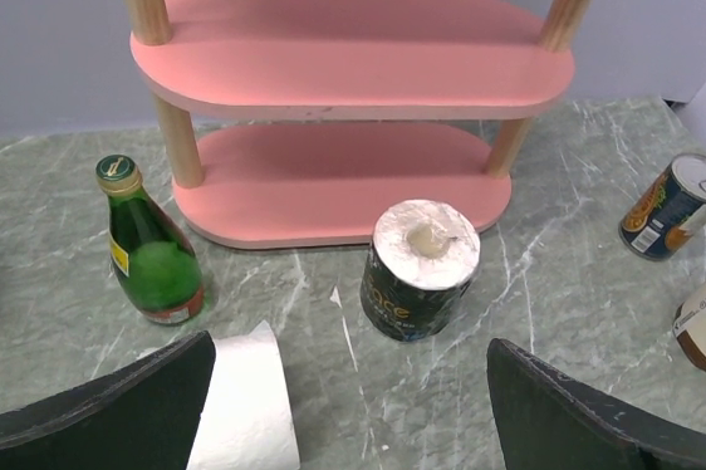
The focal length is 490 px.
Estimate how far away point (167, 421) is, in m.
0.118
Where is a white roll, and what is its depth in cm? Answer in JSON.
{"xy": [245, 442], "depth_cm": 33.9}
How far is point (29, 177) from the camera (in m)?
0.556
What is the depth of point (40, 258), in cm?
50.2
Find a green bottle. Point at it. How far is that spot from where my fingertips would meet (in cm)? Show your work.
Where the fingertips would meet: pixel (348, 348), depth ≈ 14.9 cm
Green bottle: pixel (156, 264), depth ≈ 40.1 cm
Ahead = object depth - fingertip depth = 40.1 - 14.9 = 25.2 cm
Right of the fingertips ≈ -16.7 cm
Down from the fingertips ≈ -3.8 cm
Total distance = sqrt(ahead^2 + right^2 + down^2) = sqrt(25.2^2 + (-16.7)^2 + (-3.8)^2) = 30.5 cm
